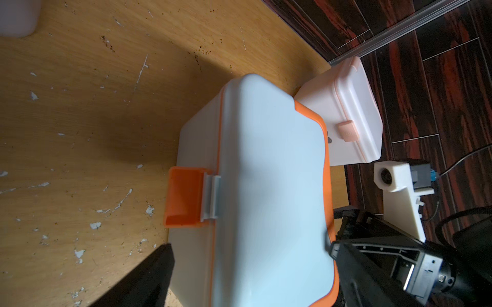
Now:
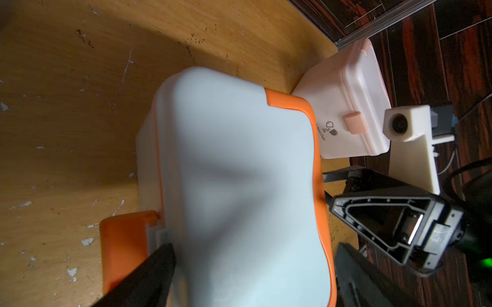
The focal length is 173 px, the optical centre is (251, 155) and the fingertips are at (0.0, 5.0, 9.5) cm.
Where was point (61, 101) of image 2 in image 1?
[83, 95]
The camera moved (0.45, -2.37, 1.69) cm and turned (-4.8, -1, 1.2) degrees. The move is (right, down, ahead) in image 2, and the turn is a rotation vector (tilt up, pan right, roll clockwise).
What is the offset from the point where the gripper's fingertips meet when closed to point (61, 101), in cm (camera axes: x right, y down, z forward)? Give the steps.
Same point in image 1: (83, 95)
Lens distortion: small
Without the rotation = (83, 95) rotated by (4.8, 1, -1.2) degrees = (82, 83)
Shift in x = 82 - 61 = 21 px
Pixels from centre = 82 - 251 = -169 px
Depth = (focal length * move right - pixels from centre * move ahead) / shift = (173 * 0.45 - (-169) * 1.69) / 21 = (77.85 - (-285.61)) / 21 = 363.46 / 21 = 17.3 cm
Right of the camera: about -19.2 cm
Down from the camera: about -5.1 cm
Offset = (right, down, depth) - fingertips = (-19.2, -5.1, 17.3) - (0.0, 5.0, 9.5) = (-19.2, -10.1, 7.8) cm
Between the fingers? no
